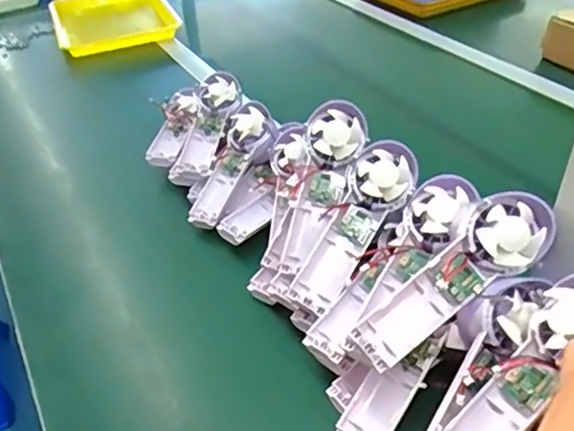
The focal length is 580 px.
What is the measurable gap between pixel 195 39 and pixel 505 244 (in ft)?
6.744

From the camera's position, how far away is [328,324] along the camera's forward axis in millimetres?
518

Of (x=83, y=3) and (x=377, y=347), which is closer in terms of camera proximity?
(x=377, y=347)

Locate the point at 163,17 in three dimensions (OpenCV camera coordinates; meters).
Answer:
(-0.314, -0.505, 1.473)

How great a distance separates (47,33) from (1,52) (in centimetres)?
10.1

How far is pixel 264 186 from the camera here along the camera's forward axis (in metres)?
0.705

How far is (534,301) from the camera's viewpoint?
431mm

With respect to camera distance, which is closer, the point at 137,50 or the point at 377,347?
the point at 377,347

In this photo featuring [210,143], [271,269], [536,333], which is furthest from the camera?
[210,143]

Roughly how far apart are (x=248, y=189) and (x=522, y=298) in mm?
329

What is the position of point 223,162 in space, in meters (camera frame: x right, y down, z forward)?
(-0.080, -0.066, 0.720)

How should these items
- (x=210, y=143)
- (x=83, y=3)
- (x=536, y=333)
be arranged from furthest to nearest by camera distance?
1. (x=83, y=3)
2. (x=210, y=143)
3. (x=536, y=333)

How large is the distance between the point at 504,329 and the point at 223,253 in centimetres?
35.8

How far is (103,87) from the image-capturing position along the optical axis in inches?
45.38

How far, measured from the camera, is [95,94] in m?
1.154

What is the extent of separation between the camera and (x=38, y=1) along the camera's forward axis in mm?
1342

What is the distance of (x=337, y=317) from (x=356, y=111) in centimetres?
20.3

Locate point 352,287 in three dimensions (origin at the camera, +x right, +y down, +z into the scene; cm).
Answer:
(6.0, 6.6, 53.6)

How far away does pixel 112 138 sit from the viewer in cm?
116.5

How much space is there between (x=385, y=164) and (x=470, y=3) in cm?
91.9

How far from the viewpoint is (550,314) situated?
1.319ft

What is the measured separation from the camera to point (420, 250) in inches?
19.70

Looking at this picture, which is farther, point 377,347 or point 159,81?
point 159,81
